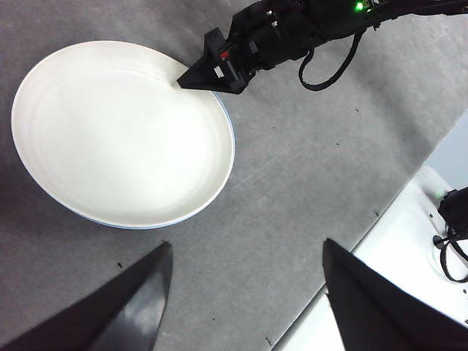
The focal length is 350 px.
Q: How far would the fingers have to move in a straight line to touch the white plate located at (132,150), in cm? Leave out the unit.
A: 26.5
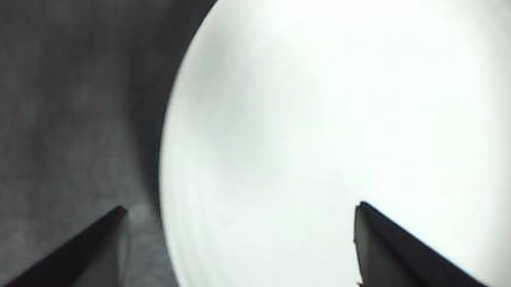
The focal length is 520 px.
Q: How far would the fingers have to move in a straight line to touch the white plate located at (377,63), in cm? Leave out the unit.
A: 14.5
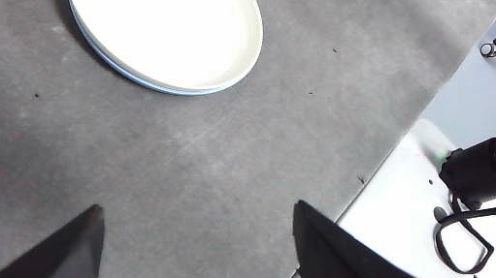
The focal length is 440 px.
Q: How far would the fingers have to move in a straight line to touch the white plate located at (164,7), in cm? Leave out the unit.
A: 35.9
